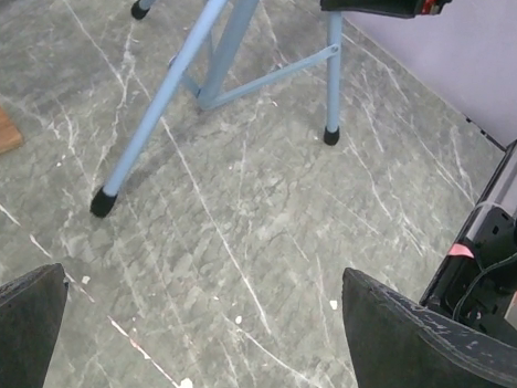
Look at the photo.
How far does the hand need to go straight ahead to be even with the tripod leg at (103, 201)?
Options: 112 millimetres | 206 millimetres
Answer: 206 millimetres
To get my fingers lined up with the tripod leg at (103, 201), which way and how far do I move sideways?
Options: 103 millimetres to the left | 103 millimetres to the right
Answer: 103 millimetres to the left
